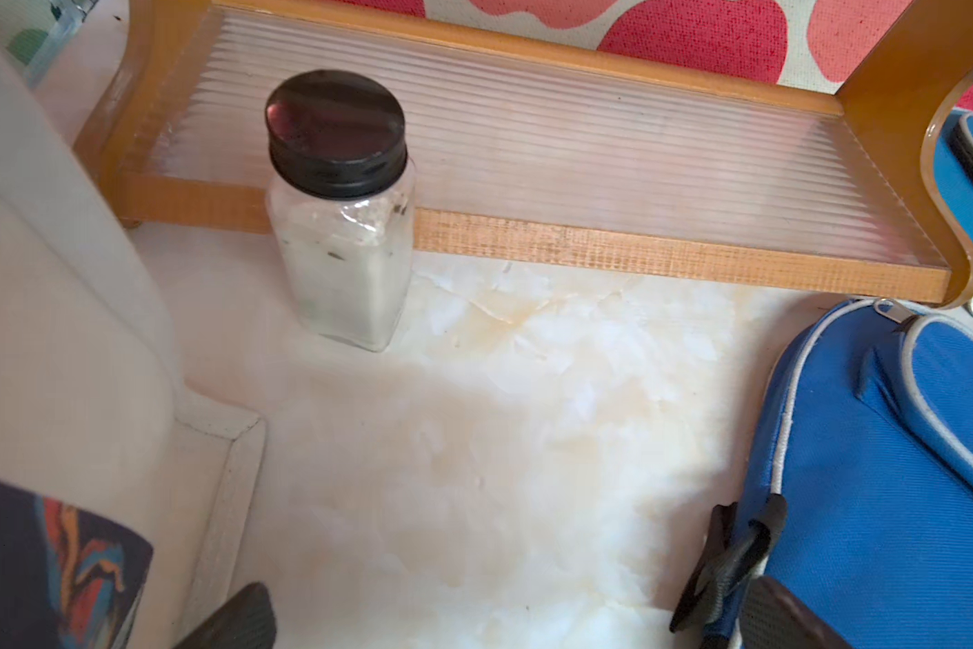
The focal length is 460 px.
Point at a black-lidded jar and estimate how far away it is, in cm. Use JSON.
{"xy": [340, 207], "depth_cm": 14.7}
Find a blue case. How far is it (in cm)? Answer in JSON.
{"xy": [958, 543], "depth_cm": 18.6}
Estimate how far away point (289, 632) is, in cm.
16.5
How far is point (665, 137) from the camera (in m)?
0.34
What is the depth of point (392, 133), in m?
0.14
